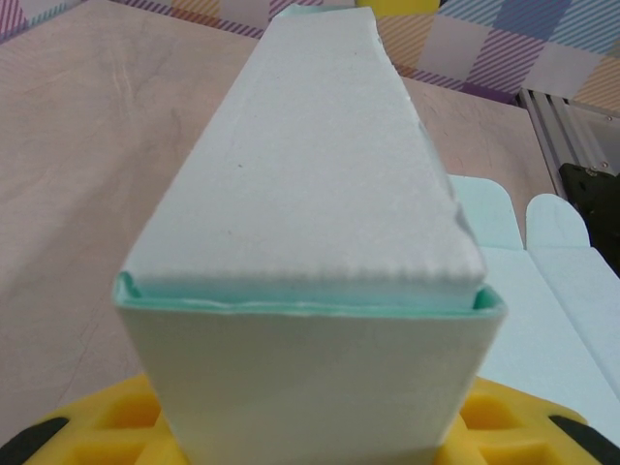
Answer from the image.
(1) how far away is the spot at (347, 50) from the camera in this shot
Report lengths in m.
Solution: Somewhere near 0.101 m.
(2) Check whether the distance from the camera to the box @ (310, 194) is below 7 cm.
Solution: Yes
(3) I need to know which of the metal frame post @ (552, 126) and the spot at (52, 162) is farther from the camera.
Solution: It's the metal frame post @ (552, 126).
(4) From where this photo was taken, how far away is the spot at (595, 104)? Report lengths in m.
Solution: Its depth is about 0.627 m.
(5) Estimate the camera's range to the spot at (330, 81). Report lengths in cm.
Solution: I'd say 8.5 cm.
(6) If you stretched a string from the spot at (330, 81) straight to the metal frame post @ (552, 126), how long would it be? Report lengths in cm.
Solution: Best guess: 61.2 cm.
